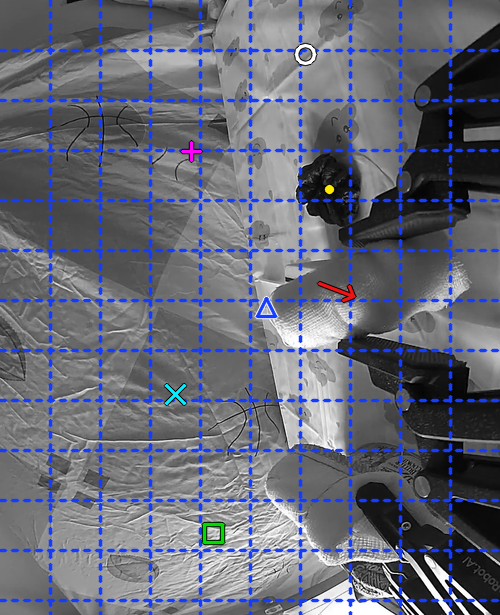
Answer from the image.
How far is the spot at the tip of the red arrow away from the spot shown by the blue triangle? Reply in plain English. The distance is about 0.381 metres.
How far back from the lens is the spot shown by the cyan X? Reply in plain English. Close to 0.448 metres.
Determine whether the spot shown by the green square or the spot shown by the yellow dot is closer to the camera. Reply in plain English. I'd say the spot shown by the yellow dot.
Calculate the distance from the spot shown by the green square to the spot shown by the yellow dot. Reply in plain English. They're about 0.663 metres apart.
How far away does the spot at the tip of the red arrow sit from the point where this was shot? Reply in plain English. Its depth is about 0.103 metres.
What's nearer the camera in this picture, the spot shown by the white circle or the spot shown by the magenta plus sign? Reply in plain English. I'd say the spot shown by the white circle.
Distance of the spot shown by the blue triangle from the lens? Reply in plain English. 0.484 metres, roughly.
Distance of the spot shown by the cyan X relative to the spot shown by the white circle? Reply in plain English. Close to 0.483 metres.
